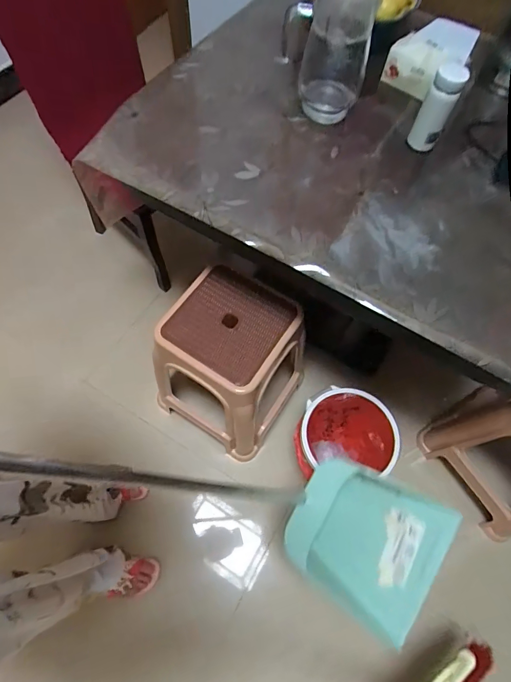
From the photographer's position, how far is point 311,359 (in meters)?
1.315

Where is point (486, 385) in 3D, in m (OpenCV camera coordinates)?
(0.693, 0.135, 1.179)

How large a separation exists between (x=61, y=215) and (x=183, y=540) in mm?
1381

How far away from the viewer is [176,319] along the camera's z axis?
93.2 cm

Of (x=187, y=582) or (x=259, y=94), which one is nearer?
(x=259, y=94)

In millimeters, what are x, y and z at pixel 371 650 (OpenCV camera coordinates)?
(303, 809, 1027)

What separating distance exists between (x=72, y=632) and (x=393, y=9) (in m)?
1.614

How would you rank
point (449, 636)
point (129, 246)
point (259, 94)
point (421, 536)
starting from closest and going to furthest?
point (421, 536) → point (259, 94) → point (449, 636) → point (129, 246)

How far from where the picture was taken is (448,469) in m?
1.233

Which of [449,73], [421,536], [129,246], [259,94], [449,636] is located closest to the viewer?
[449,73]

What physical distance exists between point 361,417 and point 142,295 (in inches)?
39.21

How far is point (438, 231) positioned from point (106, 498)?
105.7 cm

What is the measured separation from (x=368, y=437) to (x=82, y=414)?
0.953 m

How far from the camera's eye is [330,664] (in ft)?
3.332

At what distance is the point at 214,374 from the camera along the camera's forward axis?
2.928ft

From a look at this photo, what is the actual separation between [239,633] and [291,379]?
0.702 metres

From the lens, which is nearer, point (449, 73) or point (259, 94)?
point (449, 73)

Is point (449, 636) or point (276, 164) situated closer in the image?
point (276, 164)

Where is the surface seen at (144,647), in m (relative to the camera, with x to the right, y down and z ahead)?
(-0.282, 0.777, 0.995)

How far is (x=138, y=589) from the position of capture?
105.9 centimetres

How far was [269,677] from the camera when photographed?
3.225ft

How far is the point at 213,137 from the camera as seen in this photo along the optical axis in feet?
2.440

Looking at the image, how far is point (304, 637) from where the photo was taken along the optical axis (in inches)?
42.40
